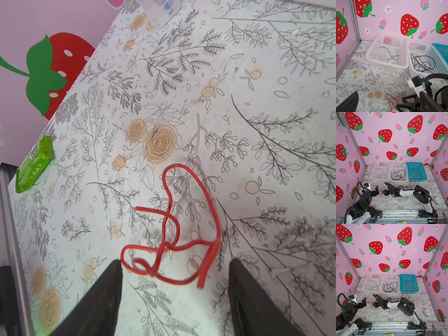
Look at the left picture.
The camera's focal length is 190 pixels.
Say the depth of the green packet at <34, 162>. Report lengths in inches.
11.4 inches.
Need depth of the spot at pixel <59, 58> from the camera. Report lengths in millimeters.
359 millimeters.
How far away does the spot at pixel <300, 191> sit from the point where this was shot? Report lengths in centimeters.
11.5 centimeters.
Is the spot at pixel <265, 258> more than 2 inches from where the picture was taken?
Yes.
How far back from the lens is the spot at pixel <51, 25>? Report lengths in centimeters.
32.9 centimeters.
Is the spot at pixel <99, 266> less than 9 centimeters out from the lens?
No.
